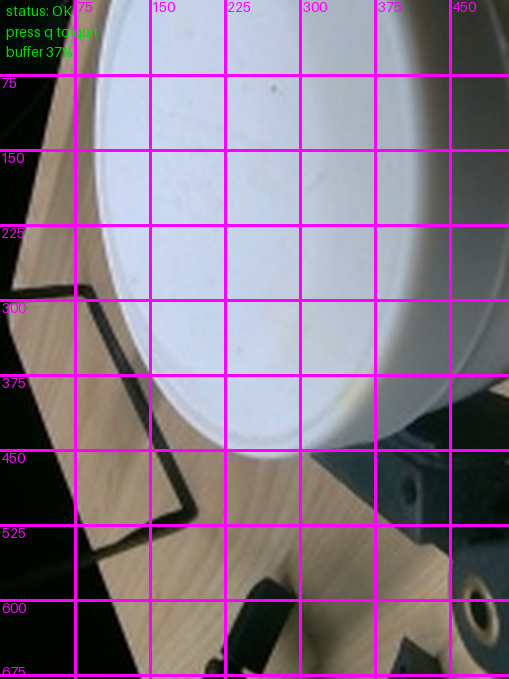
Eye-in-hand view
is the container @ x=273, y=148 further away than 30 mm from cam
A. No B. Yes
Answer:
B
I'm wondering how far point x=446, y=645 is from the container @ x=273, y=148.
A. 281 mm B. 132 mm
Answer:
A
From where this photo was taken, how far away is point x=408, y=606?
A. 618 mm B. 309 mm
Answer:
B
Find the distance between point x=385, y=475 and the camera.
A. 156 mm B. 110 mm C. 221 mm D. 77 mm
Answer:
D
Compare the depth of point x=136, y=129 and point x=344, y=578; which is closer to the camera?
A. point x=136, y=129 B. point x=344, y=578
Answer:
A
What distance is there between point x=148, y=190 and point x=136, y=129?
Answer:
8 mm
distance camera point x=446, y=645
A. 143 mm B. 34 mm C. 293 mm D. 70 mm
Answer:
C
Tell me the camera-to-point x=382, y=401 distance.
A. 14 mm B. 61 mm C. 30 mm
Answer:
B
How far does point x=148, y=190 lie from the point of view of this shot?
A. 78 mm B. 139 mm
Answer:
A
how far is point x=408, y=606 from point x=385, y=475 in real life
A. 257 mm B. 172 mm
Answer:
A
